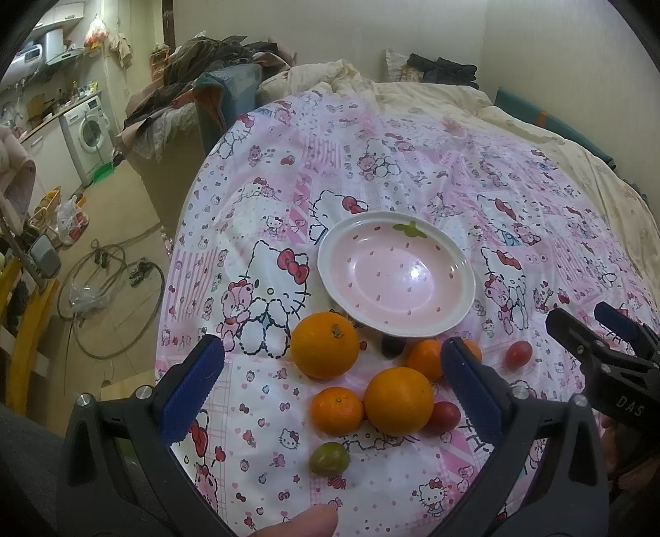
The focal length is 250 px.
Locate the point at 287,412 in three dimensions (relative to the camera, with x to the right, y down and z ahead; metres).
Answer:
(-0.038, 0.127, 0.191)

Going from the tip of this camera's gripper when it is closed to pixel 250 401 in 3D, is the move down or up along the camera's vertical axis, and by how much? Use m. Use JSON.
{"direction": "down", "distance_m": 0.083}

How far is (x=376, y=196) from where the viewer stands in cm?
41.2

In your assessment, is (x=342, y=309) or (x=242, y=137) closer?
(x=342, y=309)

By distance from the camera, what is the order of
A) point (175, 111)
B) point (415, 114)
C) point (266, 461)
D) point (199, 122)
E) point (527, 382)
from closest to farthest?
point (266, 461)
point (527, 382)
point (199, 122)
point (175, 111)
point (415, 114)

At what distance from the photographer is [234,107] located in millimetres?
409

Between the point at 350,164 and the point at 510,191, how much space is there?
0.37m

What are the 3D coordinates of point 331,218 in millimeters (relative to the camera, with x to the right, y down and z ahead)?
(0, -69, 376)

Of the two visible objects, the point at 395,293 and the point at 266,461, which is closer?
the point at 266,461

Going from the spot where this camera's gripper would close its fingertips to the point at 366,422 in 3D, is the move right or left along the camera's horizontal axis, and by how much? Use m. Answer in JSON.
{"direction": "right", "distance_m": 0.032}

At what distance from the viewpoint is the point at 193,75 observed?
22.59 inches

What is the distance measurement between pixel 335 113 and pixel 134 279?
1022 millimetres

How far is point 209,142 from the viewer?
17.41 inches

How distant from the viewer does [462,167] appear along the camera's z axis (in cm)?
51.1

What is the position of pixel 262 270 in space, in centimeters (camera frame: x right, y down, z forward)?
(-7.8, 0.6, 27.8)

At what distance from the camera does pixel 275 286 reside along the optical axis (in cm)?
26.8

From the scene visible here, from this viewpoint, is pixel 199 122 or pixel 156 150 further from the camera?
pixel 156 150

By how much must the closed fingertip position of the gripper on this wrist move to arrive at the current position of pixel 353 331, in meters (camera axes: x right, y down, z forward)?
(0.020, 0.024, 0.092)

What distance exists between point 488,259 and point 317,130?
46.2cm

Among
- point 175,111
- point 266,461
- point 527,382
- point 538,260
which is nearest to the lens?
point 266,461

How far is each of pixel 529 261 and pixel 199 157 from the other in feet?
2.75

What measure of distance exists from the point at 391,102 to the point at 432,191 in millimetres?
654

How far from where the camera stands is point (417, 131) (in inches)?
25.19

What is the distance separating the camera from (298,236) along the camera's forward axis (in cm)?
32.8

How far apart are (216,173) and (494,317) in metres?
0.47

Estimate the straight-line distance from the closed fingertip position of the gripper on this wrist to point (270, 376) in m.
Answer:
0.12

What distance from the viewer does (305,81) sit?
0.76 metres
